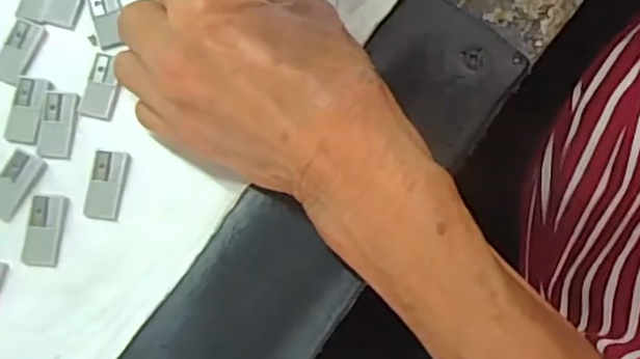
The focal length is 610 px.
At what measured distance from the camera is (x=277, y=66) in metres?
0.191

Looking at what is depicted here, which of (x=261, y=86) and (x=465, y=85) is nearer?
(x=261, y=86)

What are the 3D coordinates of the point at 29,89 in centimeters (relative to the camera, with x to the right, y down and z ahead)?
(-12.2, -3.8, 25.8)

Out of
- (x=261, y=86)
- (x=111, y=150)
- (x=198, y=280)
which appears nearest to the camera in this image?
(x=261, y=86)

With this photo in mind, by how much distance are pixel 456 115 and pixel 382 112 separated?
61 mm

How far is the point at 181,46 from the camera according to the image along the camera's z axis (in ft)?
0.636

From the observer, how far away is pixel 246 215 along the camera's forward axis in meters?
0.234

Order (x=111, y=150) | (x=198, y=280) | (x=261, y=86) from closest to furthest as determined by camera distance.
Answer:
(x=261, y=86) < (x=198, y=280) < (x=111, y=150)

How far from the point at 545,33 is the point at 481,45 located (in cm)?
3.5

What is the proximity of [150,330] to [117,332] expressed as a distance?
0.041 feet

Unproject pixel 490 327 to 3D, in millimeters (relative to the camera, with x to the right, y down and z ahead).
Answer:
(54, 47, 193)

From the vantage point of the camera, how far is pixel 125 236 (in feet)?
0.795

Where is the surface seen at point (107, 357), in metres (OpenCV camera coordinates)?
(-0.077, 0.064, 0.221)

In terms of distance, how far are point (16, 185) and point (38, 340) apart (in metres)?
0.063

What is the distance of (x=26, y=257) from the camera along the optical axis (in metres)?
0.241

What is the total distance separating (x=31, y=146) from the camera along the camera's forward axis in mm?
252

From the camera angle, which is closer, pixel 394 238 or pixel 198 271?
pixel 394 238

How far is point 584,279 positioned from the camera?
0.247m

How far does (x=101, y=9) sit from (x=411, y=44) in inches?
5.32

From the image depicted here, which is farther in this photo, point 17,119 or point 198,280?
point 17,119

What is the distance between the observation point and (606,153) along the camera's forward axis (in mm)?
276

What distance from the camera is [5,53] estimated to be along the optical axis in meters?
0.263

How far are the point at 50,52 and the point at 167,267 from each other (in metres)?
0.110
